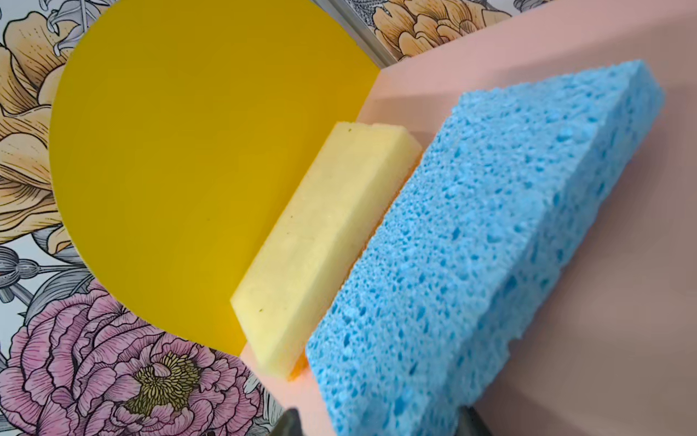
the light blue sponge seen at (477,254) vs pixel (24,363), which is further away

Pixel (24,363)

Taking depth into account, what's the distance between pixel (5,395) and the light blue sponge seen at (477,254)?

0.638m

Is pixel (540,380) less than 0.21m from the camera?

Yes

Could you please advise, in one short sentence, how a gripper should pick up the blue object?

Grip it gently by its two long sides, as it looks soft and may squash.

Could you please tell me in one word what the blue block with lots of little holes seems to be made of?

Sponge

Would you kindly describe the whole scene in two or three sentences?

A porous light blue sponge and a pale yellow sponge with an orange underside lie next to each other on a pink surface. Beside them is a plain, rounded yellow surface. Around the edges there is a pattern of large pink and orange-yellow flowers with dark outlines.

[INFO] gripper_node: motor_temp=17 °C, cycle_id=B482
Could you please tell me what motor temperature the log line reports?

17 °C

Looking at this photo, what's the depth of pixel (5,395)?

0.494m

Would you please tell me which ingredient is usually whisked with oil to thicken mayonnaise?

Egg yolk

